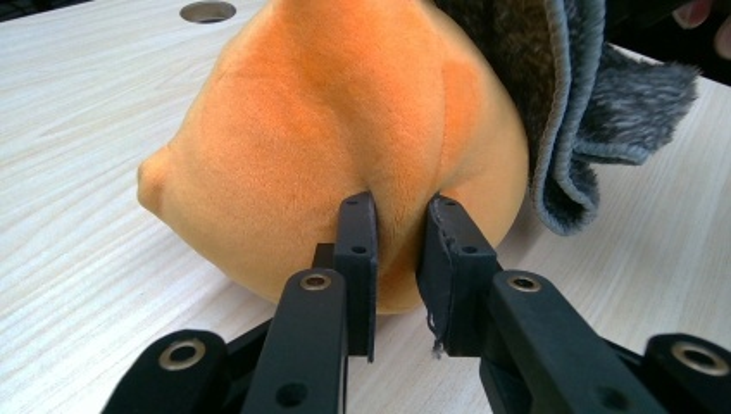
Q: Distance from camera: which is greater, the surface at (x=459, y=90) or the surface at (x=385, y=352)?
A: the surface at (x=385, y=352)
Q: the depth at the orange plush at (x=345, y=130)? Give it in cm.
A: approximately 9.7 cm
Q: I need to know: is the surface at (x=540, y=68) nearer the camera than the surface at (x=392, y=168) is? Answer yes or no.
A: no
